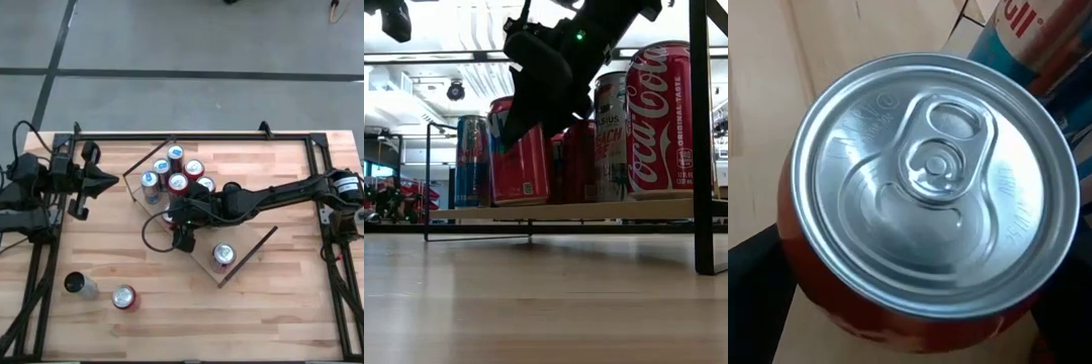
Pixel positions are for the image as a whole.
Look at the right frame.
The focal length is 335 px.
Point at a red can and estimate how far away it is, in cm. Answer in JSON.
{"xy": [929, 195], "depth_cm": 7.1}
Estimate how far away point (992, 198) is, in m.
0.07
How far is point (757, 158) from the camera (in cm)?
23.3
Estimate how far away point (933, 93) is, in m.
0.08
